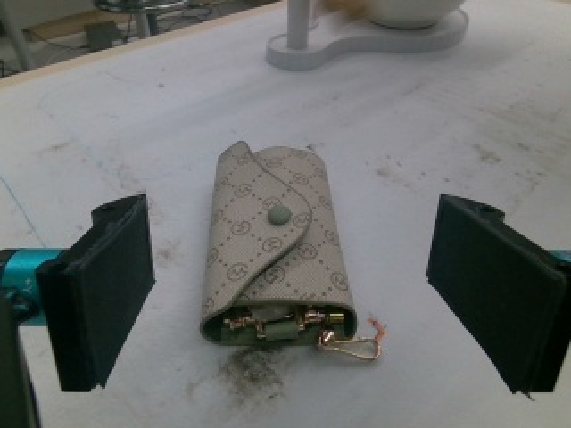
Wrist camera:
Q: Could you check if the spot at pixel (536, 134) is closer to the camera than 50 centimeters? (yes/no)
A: Yes
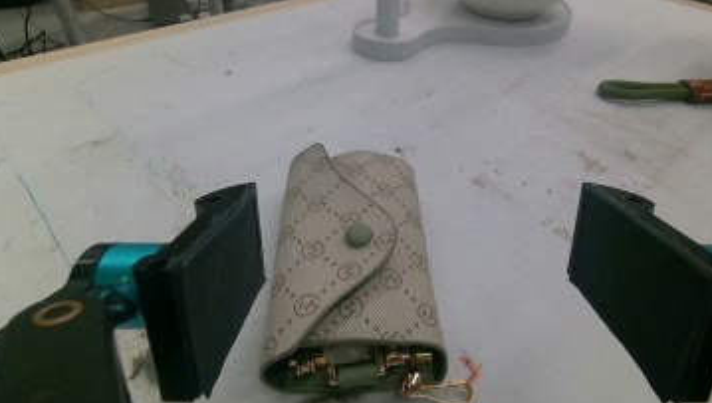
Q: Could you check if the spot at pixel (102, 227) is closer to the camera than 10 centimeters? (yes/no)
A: No
